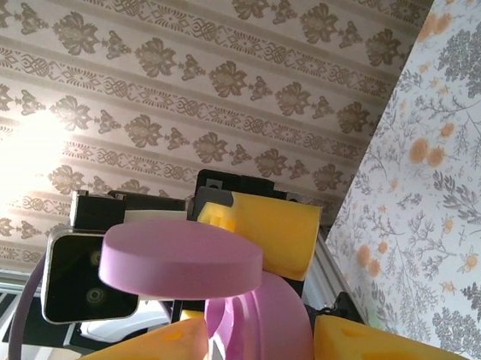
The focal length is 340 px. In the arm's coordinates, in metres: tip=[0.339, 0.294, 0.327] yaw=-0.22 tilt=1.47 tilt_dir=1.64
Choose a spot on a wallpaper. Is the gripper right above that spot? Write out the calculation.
Wallpaper: pixel (428, 239)
Spot straight below the gripper: (261, 331)
Gap right in the picture: about -0.160 m, after correcting for the viewing angle (in raw pixels, the point is right of the landing spot)
Gap up in the picture: about 0.255 m
Picture right, in the arm's axes = (cos(yaw), sin(yaw)) = (cos(-0.22), sin(-0.22)) = (0.976, -0.218)
Picture up, in the arm's axes = (-sin(yaw), cos(yaw)) = (0.218, 0.976)
Move = gap right * picture right + gap up * picture up = -0.160 * (0.976, -0.218) + 0.255 * (0.218, 0.976) = (-0.101, 0.284) m
New position = tip + move = (0.339, 0.294) + (-0.101, 0.284) = (0.238, 0.578) m
Distance to move = sqrt((-0.101)^2 + 0.284^2) = 0.301 m
Lined up (within 0.02 m)? 0.301 >= 0.02, so no
